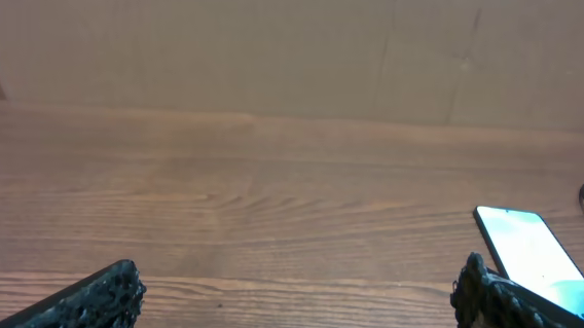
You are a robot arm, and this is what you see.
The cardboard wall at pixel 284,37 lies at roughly 0.557 metres from the camera.
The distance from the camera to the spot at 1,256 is 0.310 metres.
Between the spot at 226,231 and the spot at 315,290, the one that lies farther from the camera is the spot at 226,231.
